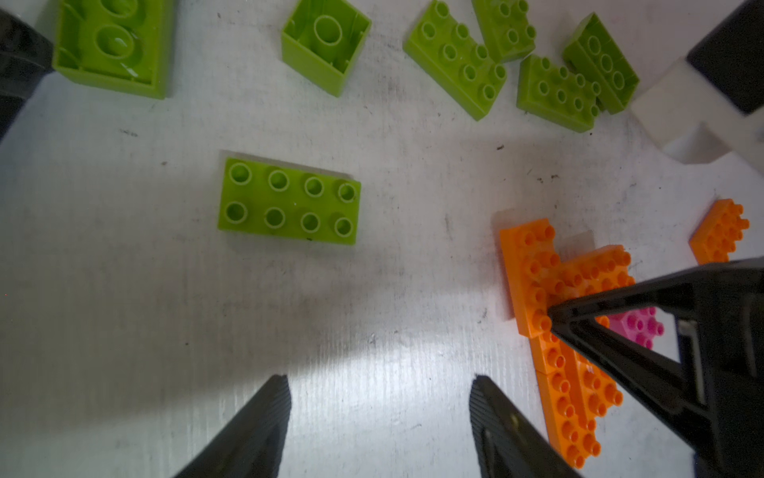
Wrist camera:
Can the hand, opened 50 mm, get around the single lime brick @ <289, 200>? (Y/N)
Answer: Y
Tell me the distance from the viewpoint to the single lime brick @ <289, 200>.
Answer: 126 mm
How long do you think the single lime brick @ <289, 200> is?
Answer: 62 mm
